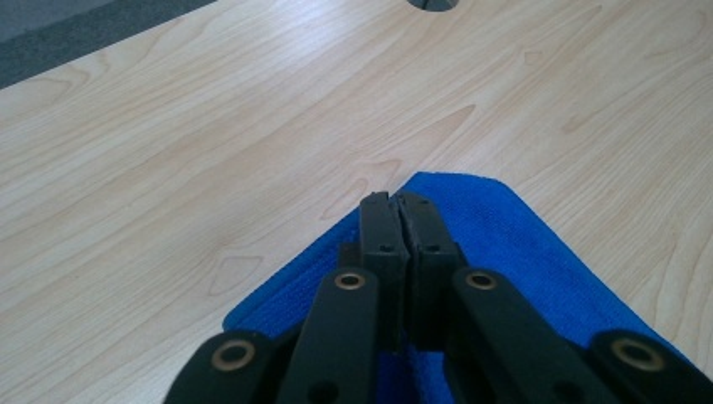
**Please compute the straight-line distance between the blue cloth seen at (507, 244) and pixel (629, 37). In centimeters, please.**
23 centimeters.

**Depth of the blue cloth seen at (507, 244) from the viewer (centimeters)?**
20 centimeters.

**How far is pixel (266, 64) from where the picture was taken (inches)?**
10 inches.

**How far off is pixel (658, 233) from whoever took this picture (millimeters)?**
219 millimeters.

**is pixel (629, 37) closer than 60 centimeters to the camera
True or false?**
True.

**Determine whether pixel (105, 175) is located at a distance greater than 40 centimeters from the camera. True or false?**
False.

